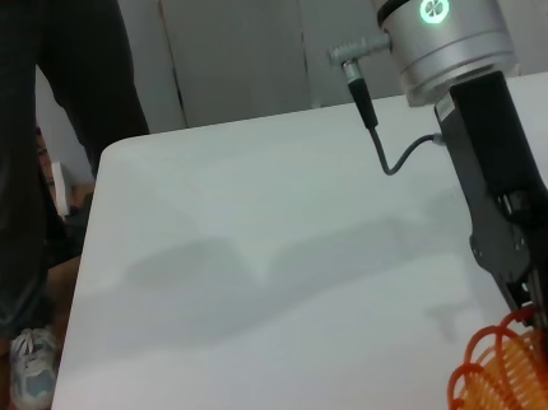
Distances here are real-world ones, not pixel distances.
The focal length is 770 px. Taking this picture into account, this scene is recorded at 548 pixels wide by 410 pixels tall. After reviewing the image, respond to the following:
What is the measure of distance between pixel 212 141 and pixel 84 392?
332mm

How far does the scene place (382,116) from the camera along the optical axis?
75.1cm

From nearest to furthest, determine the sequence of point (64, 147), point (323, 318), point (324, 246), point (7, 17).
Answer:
point (323, 318)
point (324, 246)
point (7, 17)
point (64, 147)

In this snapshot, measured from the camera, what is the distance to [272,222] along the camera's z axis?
606 mm

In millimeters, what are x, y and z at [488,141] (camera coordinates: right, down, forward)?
(99, -29, 353)

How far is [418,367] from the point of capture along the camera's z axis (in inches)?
17.79

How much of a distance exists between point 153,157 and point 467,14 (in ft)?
1.407

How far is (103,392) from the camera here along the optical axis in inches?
18.21

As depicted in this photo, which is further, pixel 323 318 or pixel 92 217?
pixel 92 217

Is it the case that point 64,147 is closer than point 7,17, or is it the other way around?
point 7,17

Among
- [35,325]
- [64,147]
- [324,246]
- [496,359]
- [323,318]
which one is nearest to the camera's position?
[496,359]

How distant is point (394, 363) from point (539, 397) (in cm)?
10.9

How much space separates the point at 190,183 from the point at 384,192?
170mm

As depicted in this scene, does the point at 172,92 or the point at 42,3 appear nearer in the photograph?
the point at 42,3

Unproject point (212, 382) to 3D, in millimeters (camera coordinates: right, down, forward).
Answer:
(-37, 105, 459)

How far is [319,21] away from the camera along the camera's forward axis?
194.2 cm

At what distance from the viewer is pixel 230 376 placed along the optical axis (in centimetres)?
46.3

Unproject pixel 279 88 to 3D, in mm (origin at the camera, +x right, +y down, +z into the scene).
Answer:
(15, -311, 2058)

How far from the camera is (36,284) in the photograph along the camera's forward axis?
1.531m

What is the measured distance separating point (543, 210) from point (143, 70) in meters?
1.795

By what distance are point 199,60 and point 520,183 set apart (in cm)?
175.9

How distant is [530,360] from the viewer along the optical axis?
1.185 ft

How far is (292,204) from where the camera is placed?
0.626m
